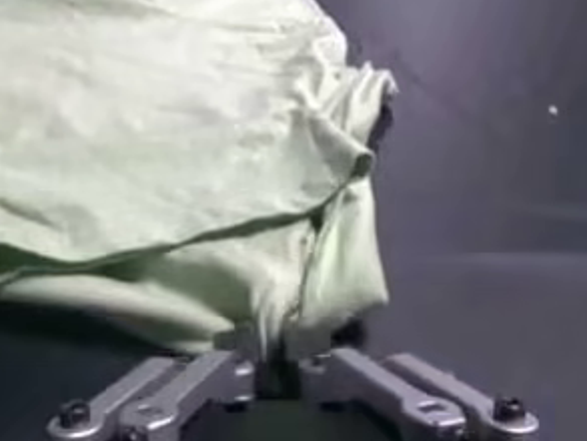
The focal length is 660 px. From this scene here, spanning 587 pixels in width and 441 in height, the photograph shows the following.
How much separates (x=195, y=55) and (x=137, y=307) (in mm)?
210

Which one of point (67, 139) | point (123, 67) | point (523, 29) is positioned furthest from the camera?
point (523, 29)

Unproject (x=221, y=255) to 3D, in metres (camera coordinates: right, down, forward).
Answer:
(-0.029, 0.014, 0.261)

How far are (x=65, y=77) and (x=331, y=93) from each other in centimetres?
15.5

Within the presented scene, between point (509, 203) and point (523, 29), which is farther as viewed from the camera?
point (523, 29)

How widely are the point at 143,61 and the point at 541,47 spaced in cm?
28.4

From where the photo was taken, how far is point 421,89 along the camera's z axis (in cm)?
41.9

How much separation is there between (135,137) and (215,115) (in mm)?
48

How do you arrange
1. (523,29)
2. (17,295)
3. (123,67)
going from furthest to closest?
(523,29) → (123,67) → (17,295)

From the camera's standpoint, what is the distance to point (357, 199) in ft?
0.938

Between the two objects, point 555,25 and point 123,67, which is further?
point 555,25

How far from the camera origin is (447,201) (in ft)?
1.079

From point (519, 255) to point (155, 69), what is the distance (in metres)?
0.229

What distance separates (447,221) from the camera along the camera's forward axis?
31.8 cm

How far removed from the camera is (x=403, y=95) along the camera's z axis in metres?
0.410

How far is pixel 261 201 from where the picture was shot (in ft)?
0.938

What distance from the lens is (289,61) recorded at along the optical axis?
410mm

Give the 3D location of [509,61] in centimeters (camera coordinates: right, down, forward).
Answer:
(14.7, -11.0, 45.9)

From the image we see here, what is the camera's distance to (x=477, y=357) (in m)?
0.256

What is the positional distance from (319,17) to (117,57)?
0.155m

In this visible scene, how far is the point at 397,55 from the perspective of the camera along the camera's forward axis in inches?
17.85

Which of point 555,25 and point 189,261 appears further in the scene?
point 555,25

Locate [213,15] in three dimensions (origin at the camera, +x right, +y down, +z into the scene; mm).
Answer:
(-58, -148, 465)
